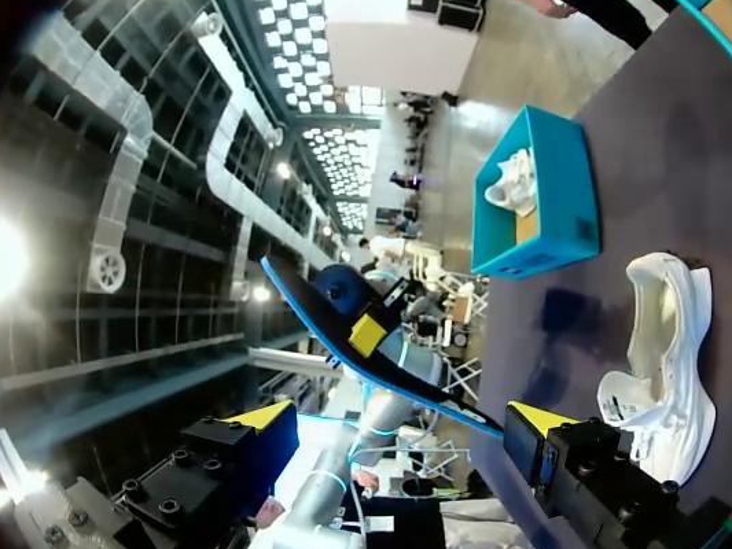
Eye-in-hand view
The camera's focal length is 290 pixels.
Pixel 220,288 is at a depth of 5.9 m.
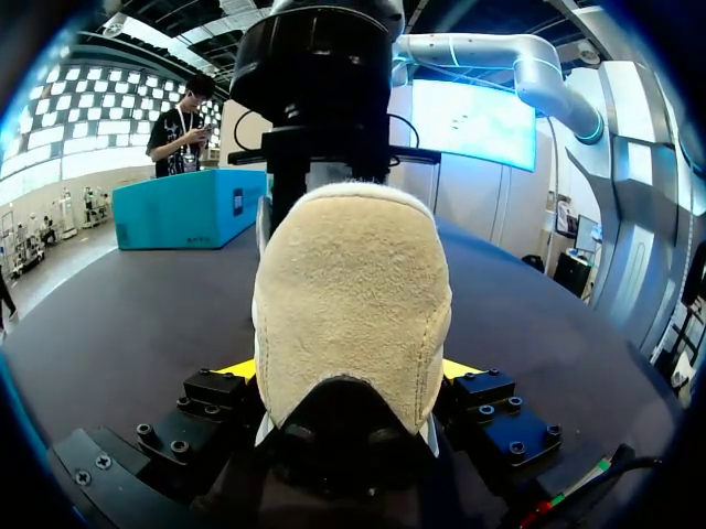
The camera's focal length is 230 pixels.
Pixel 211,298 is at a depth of 0.2 m.
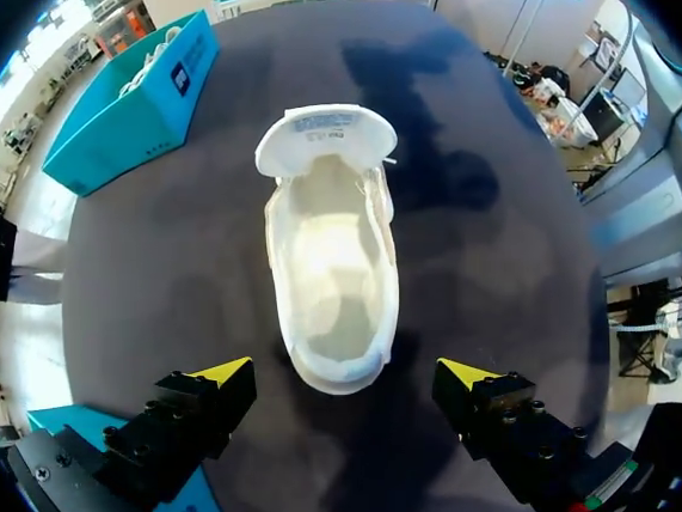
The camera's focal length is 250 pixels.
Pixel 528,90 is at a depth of 1.4 m.
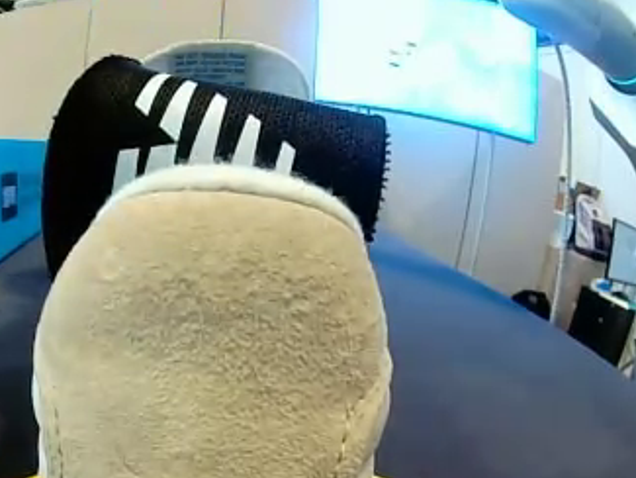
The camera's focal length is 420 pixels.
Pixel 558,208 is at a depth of 2.7 m.
